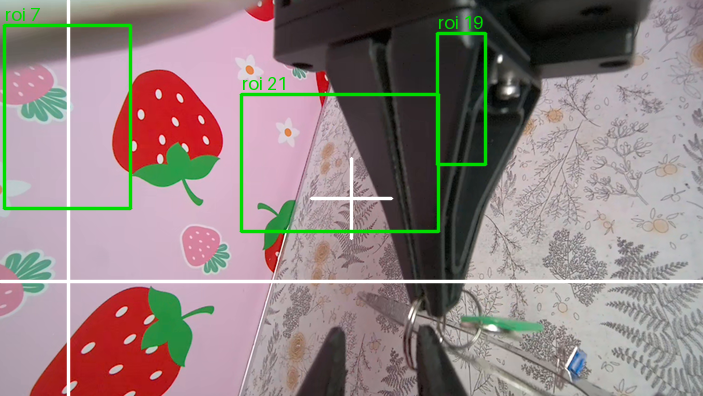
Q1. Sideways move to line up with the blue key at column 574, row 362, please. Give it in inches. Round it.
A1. Right: 8 in.

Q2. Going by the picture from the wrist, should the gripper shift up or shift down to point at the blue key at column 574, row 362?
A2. Down.

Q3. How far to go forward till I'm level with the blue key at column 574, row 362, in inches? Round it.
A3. 5 in.

